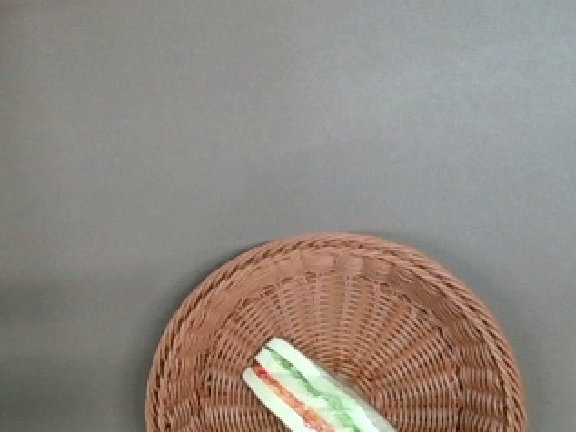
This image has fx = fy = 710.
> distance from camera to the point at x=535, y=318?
Approximately 61.1 cm.
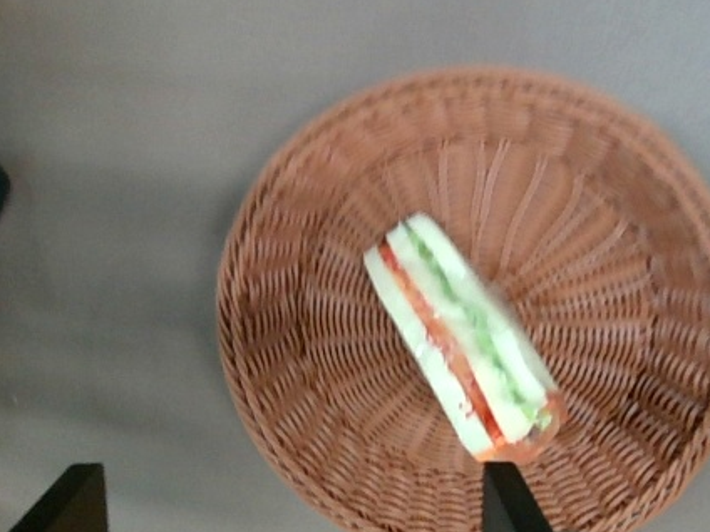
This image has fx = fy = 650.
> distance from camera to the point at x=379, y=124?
Approximately 35.5 cm.
